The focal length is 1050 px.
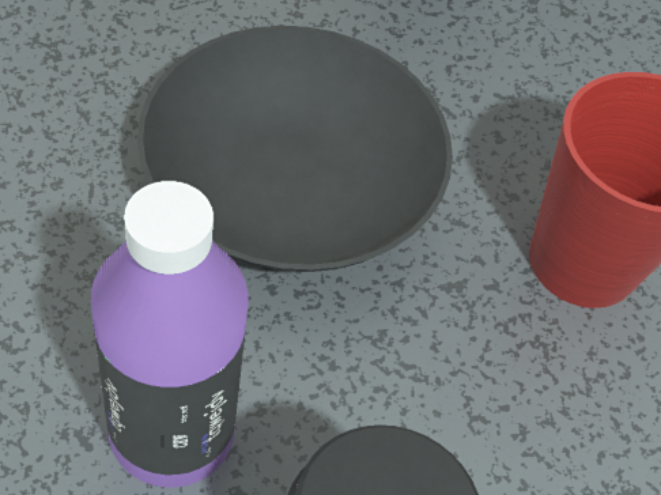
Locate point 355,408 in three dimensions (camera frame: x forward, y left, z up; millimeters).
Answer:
(513, -12, -79)

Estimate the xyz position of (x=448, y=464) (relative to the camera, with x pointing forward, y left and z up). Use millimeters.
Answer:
(379, -42, -78)

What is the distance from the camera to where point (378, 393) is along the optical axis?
520 mm

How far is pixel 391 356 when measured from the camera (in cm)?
53.2

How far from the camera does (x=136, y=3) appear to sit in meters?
0.654

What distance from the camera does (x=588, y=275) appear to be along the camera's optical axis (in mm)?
536

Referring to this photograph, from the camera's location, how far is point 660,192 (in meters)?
0.558

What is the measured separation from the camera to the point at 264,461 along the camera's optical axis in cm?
49.1

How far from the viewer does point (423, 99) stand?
58.4cm

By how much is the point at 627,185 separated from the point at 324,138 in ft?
0.543

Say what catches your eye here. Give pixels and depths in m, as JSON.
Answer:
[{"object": "bowl", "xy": [298, 146], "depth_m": 0.599}, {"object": "cup", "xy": [641, 161], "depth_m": 0.557}]

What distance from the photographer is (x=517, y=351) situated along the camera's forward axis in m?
0.544
